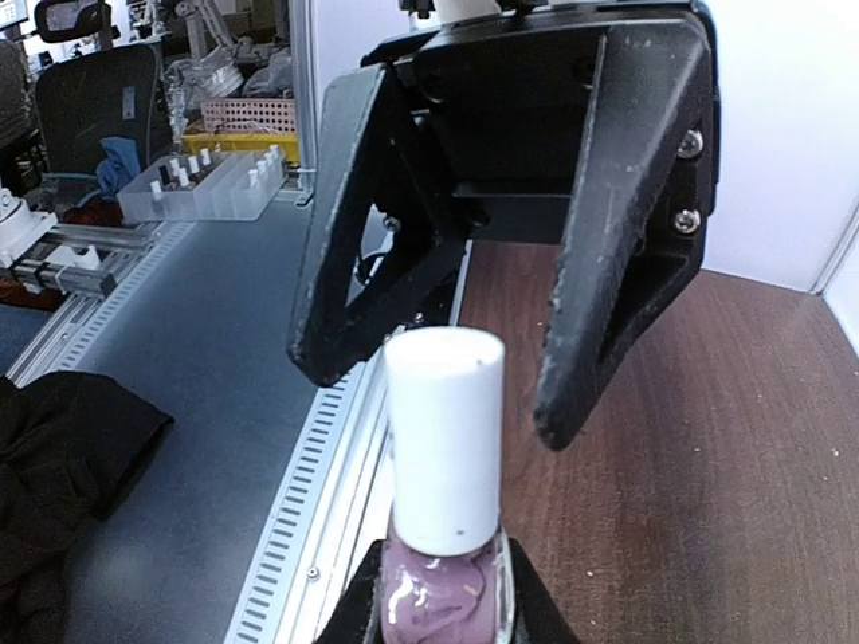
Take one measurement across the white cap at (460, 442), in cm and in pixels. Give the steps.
Physical span ≈ 1.4 cm
Edge pixels: (393, 442), (501, 442)
Span in the image = 501 - 393 = 108 px
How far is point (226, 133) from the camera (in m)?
0.805
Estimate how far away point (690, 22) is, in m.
0.065
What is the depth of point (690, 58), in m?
0.062
